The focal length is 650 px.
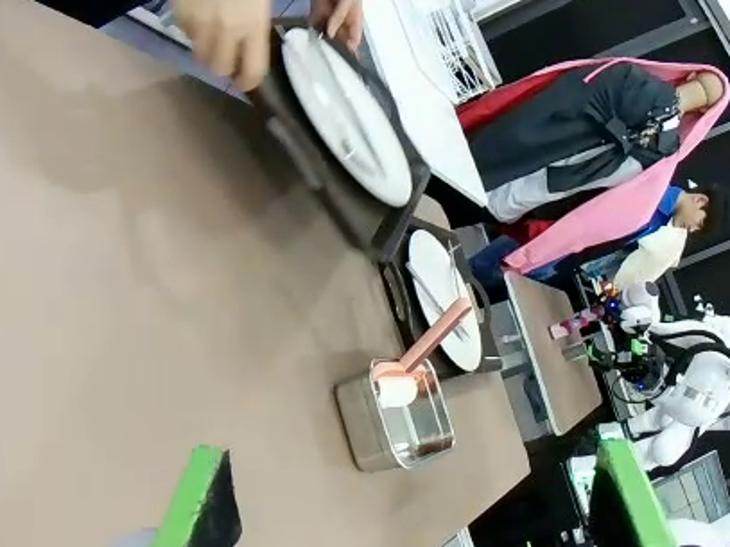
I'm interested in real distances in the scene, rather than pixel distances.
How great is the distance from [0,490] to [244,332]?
1.017 ft

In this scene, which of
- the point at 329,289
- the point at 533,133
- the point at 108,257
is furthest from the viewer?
the point at 533,133

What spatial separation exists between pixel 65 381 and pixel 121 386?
5.2 cm

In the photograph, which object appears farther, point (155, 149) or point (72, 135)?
point (155, 149)

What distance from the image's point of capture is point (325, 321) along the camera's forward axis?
759 mm

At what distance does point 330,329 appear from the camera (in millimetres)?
763

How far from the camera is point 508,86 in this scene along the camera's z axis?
84.97 inches

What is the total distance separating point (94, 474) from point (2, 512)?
79 millimetres

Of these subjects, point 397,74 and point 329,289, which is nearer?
point 329,289

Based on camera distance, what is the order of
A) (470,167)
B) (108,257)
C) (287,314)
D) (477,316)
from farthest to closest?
1. (470,167)
2. (477,316)
3. (287,314)
4. (108,257)

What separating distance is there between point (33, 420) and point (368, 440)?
380mm

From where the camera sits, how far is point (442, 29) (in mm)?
2087

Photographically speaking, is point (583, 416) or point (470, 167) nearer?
point (470, 167)

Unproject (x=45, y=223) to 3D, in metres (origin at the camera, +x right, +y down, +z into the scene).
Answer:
(-0.238, -0.037, 0.446)

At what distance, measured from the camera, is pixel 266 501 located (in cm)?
54.5

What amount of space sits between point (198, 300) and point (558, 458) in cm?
170.7

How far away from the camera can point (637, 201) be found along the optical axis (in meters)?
2.042

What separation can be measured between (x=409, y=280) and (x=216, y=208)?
0.434 m

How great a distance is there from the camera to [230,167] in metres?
0.702

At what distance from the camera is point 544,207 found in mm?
2245

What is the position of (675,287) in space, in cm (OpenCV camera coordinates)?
(232.9, 10.6, 452.1)

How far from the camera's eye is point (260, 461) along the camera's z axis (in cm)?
56.2

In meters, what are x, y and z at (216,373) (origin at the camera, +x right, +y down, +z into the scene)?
(-0.131, 0.088, 0.558)
